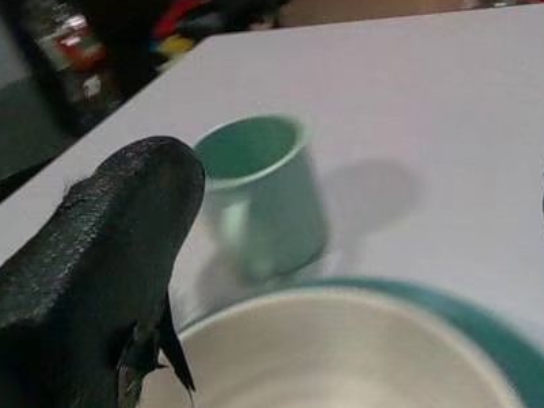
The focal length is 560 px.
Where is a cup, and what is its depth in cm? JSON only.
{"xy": [262, 191], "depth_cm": 29.0}
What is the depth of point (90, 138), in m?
0.584
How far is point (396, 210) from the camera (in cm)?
35.4
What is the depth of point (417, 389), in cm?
18.4
